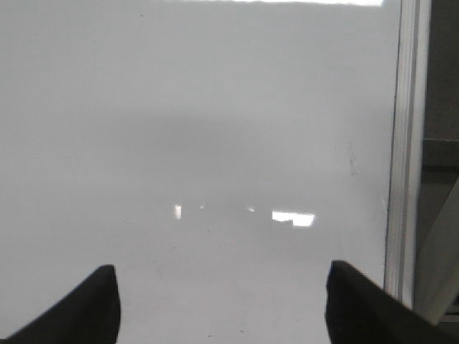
Should you shift left or right to be lined up with the whiteboard located at [193, 145]? Reply in plain English.
Answer:
The whiteboard located at [193, 145] lies to the gripper's left.
Tell me the distance from the viewpoint to the whiteboard located at [193, 145]. Roughly is fine. Reply in plain English.
Answer:
The range from the camera to the whiteboard located at [193, 145] is 11 in.
